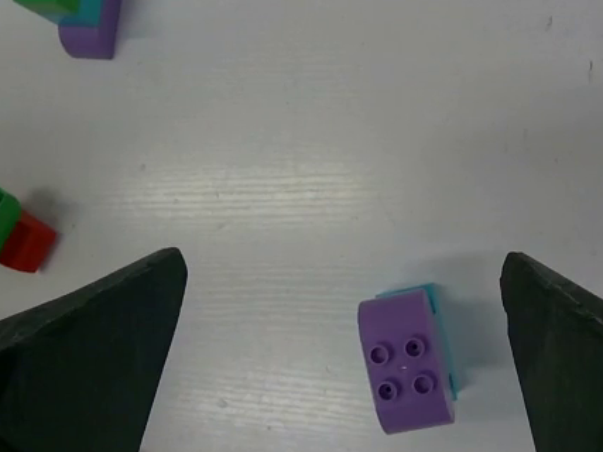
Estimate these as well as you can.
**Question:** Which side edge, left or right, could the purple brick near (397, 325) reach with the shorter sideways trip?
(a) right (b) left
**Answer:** a

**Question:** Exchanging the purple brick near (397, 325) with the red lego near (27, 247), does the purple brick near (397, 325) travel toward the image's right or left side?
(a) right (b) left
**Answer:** b

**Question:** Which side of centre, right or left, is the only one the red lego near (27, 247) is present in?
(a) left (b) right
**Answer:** a

